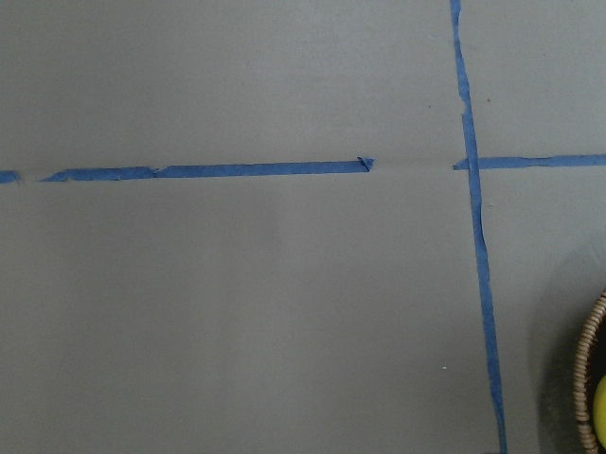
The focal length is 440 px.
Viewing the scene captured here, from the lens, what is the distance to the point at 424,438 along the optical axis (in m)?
0.341

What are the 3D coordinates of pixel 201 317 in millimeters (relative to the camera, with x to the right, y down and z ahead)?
(-79, 71, 338)

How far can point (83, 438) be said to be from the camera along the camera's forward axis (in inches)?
12.53

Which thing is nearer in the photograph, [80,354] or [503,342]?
[80,354]

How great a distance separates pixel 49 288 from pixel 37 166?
9.5 centimetres

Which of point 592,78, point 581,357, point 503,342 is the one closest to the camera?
point 581,357

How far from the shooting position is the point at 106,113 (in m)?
0.352

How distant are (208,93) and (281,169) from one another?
8.8 cm

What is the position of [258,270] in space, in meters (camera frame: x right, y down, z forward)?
(-0.037, 0.035, 0.347)

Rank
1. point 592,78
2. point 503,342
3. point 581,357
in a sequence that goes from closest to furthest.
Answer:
point 581,357, point 503,342, point 592,78

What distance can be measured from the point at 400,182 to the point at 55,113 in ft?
0.932

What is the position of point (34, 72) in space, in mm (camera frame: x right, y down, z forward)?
(-217, -124, 351)

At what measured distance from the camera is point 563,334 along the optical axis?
0.362m

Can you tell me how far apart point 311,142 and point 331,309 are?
13.8cm

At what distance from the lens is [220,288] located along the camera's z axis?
0.342 metres

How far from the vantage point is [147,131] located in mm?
353

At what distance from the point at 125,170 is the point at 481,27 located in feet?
1.095

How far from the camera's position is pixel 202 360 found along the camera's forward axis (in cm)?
33.4

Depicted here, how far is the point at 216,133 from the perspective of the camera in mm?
358

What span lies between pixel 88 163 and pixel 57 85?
0.070 metres

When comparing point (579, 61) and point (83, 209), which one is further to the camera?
point (579, 61)

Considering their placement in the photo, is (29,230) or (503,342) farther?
(503,342)

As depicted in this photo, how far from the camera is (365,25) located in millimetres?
384
